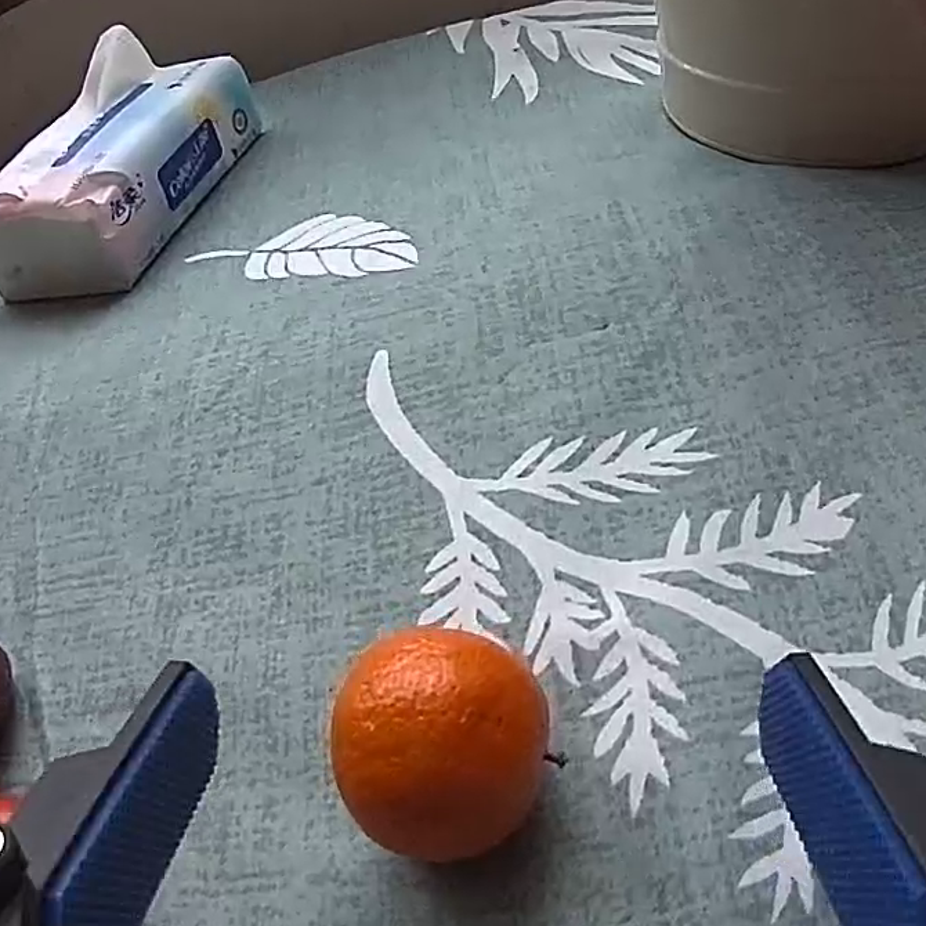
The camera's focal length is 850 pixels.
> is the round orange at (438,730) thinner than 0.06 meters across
Yes.
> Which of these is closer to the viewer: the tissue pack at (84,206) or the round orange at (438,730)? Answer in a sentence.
The round orange is nearer.
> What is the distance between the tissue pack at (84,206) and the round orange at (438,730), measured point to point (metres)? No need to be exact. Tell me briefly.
About 0.26 meters apart.
